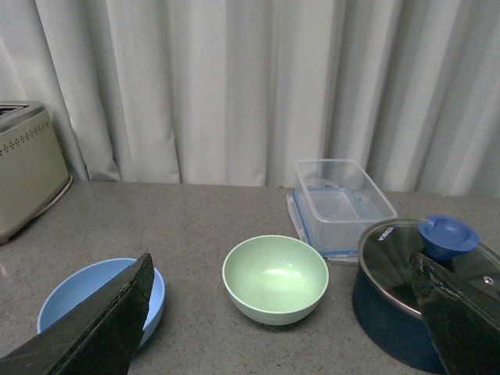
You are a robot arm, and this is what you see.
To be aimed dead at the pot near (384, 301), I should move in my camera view down.
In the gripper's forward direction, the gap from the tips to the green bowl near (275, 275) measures 10.0 inches.
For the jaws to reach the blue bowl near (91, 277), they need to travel 8.5 inches left, 9.0 inches down and 8.5 inches forward.
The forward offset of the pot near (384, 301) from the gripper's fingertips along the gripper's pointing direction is 6.0 inches.
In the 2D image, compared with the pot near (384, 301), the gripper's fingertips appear higher.
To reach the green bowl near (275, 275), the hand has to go right.
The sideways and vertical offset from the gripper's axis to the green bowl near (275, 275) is 1.1 inches right and 10.4 inches down.
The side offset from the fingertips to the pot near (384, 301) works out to 5.3 inches right.
